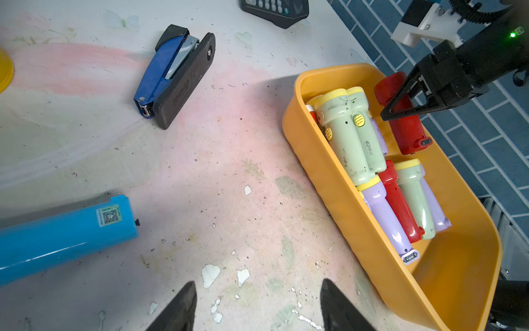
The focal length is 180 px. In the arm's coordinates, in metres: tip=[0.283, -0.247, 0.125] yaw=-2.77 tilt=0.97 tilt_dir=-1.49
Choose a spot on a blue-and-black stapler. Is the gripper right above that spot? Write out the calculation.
Blue-and-black stapler: at (180, 62)
Spot straight below the gripper: (217, 276)
Offset right in the image ≈ -0.073 m
Offset up in the image ≈ 0.232 m
Image right, in the arm's axes = (cos(yaw), sin(yaw)) = (cos(-2.77), sin(-2.77)) = (-0.932, -0.363)
Image up, in the arm's axes = (-sin(yaw), cos(yaw)) = (0.363, -0.932)
Move = offset right × image right + offset up × image up = -0.073 × (-0.932, -0.363) + 0.232 × (0.363, -0.932) = (0.152, -0.190) m
New position = tip + move = (0.283, -0.247) + (0.152, -0.190) = (0.435, -0.437) m
Distance to move = √(0.152² + (-0.190)²) = 0.243 m
Lined up (within 0.02 m)? 0.243 ≥ 0.02, so no
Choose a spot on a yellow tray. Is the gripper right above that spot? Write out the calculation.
Yellow tray: at (438, 292)
Spot straight below the gripper: (217, 276)
Offset right in the image ≈ 0.309 m
Offset up in the image ≈ -0.024 m
Image right, in the arm's axes = (cos(yaw), sin(yaw)) = (cos(-2.77), sin(-2.77)) = (-0.932, -0.363)
Image up, in the arm's axes = (-sin(yaw), cos(yaw)) = (0.363, -0.932)
Move = offset right × image right + offset up × image up = 0.309 × (-0.932, -0.363) + (-0.024) × (0.363, -0.932) = (-0.297, -0.090) m
New position = tip + move = (0.283, -0.247) + (-0.297, -0.090) = (-0.014, -0.337) m
Distance to move = √((-0.297)² + (-0.090)²) = 0.310 m
Lined up (within 0.02 m)? 0.310 ≥ 0.02, so no
